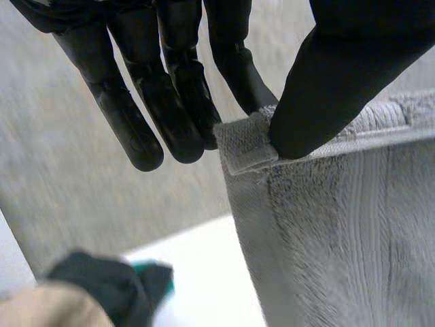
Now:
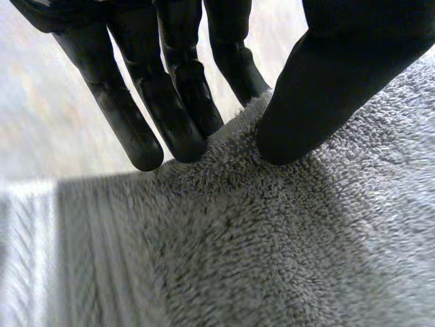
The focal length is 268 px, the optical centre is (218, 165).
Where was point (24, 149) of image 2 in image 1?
[67, 122]
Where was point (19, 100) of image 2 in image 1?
[64, 75]
